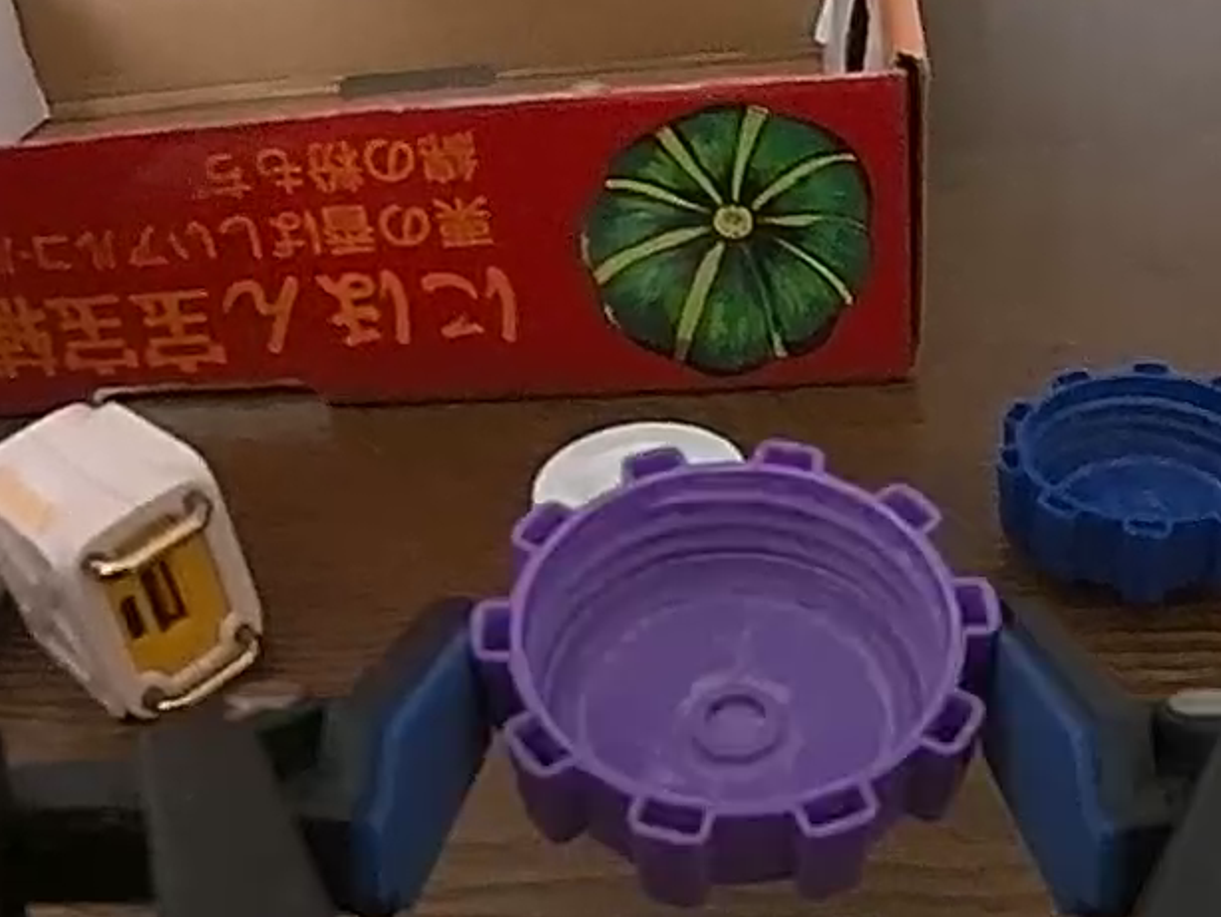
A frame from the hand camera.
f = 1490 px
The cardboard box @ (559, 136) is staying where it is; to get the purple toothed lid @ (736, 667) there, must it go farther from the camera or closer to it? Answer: Farther.
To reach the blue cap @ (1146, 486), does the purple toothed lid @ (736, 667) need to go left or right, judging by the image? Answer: Right.
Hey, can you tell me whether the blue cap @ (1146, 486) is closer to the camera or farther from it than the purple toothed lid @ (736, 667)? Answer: Farther.
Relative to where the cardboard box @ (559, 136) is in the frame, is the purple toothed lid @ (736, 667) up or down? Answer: Down.
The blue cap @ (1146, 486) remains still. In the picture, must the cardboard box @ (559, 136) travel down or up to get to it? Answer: Down.
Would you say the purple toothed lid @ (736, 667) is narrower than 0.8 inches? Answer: No.
